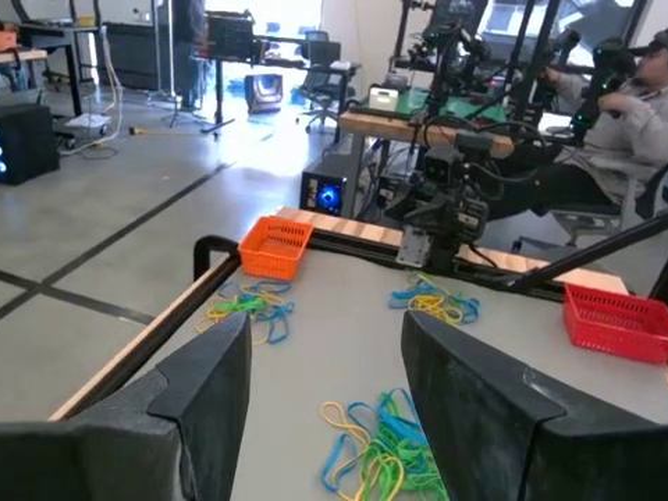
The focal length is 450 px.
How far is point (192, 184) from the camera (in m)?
3.31
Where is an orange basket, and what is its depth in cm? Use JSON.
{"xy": [279, 263], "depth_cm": 80.0}
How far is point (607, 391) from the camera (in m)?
0.63
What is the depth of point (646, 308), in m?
0.75
